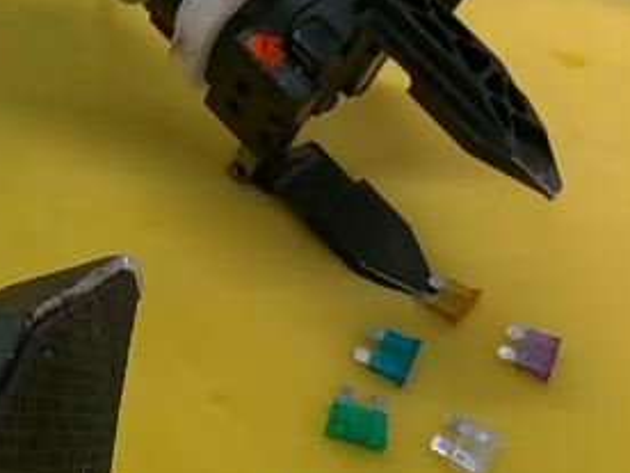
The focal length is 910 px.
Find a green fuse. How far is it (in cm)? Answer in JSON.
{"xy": [352, 423], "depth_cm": 25.9}
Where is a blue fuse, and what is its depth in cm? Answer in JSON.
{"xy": [393, 359], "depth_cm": 28.0}
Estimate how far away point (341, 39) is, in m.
0.267
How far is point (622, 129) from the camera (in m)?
0.407
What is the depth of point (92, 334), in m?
0.089
